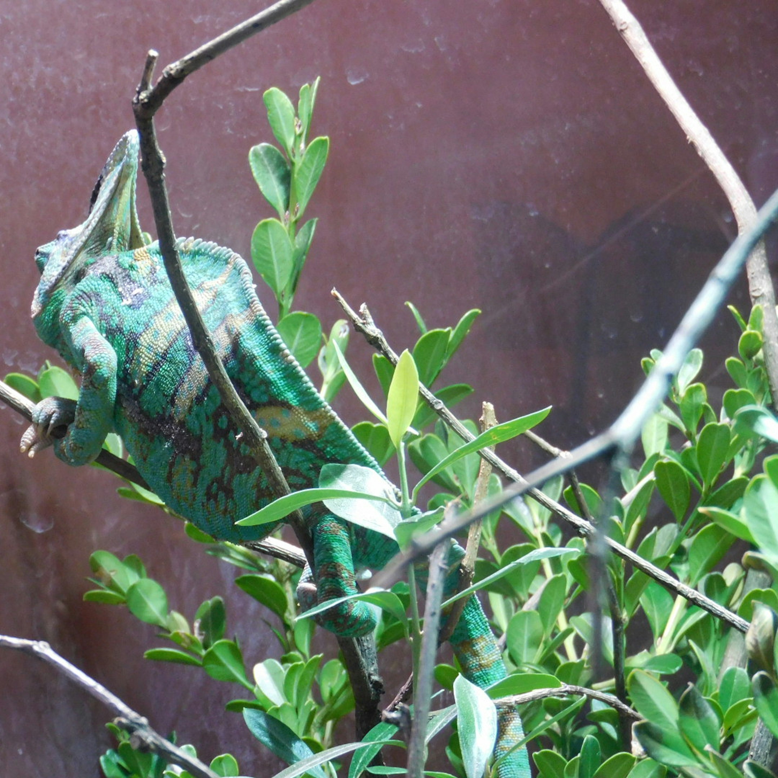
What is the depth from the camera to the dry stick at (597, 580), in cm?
89.3
